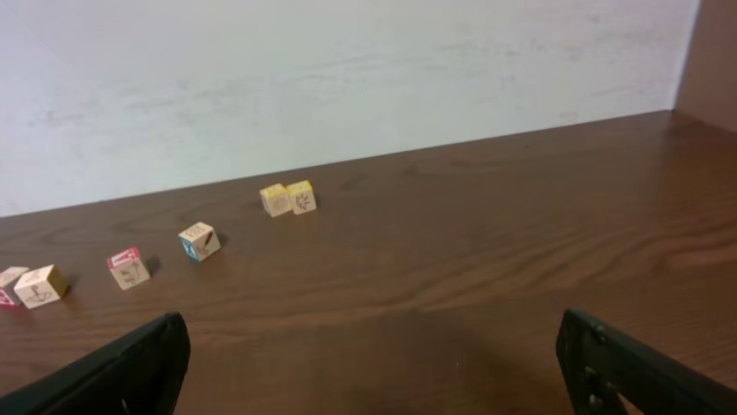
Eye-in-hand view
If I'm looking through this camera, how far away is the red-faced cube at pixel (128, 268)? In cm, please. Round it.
39 cm.
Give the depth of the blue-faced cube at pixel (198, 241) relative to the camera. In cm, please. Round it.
41 cm.
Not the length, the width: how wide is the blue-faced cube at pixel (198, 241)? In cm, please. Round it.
4 cm.
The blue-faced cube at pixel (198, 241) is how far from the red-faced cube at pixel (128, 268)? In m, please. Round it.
0.07 m.
